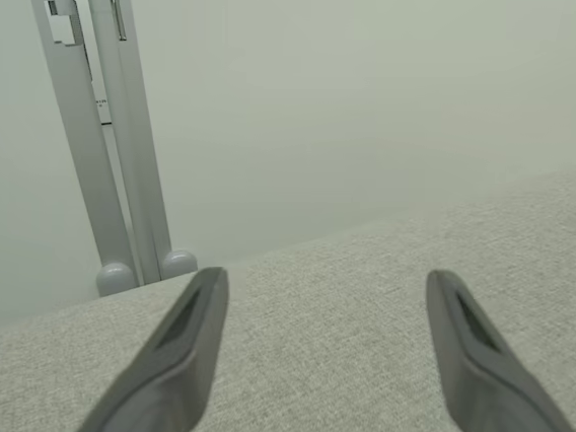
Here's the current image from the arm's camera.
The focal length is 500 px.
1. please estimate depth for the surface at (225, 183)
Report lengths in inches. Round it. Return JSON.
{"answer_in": 23}
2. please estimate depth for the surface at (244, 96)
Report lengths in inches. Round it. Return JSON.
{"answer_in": 22}
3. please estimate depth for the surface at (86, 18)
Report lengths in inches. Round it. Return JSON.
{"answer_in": 18}
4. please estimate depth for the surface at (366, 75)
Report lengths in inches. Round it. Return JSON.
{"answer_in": 24}
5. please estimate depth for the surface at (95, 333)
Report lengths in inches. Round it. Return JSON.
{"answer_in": 9}
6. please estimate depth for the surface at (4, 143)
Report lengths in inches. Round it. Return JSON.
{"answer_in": 19}
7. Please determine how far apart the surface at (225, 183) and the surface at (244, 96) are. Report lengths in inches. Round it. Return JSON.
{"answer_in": 4}
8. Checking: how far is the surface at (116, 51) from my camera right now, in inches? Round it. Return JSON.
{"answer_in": 19}
